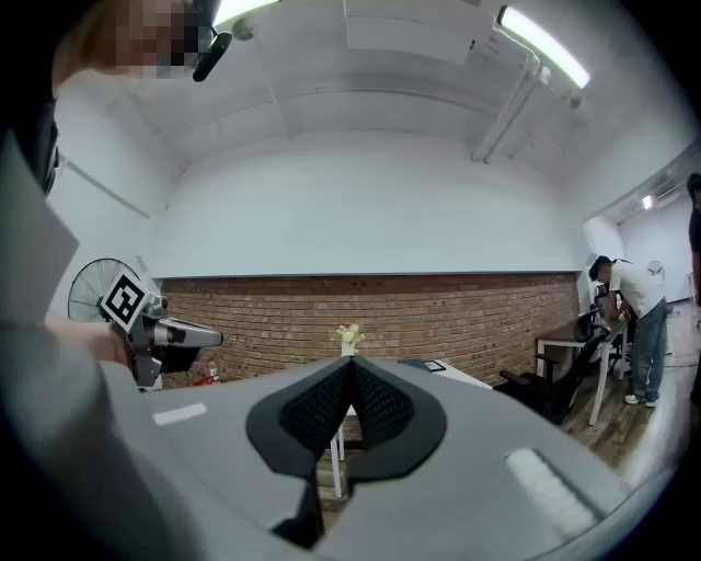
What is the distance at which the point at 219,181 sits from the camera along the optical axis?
1410mm

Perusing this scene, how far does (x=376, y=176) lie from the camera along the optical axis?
136.5 centimetres

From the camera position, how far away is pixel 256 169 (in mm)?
1417

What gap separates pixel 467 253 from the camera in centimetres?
120.1

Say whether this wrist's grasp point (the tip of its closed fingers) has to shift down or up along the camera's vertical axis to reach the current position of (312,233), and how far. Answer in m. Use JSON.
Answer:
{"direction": "up", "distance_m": 0.399}

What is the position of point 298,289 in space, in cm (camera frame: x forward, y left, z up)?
(129.6, 45.9, -9.6)

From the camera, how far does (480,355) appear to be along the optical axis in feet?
3.77

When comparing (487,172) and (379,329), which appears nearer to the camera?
(379,329)

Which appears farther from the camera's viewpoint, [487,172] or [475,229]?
[487,172]

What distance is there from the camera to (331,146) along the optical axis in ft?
4.79

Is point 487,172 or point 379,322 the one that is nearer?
point 379,322

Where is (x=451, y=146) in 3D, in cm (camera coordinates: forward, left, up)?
(149.7, -116.2, 158.3)

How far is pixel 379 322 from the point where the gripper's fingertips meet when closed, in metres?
1.18

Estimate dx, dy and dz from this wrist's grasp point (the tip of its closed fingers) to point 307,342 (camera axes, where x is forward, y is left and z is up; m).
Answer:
(1.097, 0.363, -0.447)

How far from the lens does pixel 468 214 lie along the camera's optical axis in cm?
128.3

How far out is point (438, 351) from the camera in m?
1.17

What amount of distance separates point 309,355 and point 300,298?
0.45 metres

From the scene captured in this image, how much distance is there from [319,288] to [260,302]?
20.94 inches

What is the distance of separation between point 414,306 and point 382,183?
1.10 m

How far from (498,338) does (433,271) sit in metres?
0.94

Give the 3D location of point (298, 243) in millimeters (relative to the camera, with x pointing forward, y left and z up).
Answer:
(1230, 439, 266)

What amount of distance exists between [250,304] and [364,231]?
113.3 centimetres

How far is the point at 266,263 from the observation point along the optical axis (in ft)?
3.94

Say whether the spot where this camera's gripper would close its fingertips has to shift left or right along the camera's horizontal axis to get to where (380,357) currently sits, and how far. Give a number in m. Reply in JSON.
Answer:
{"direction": "right", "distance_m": 0.202}

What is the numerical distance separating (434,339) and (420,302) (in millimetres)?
314
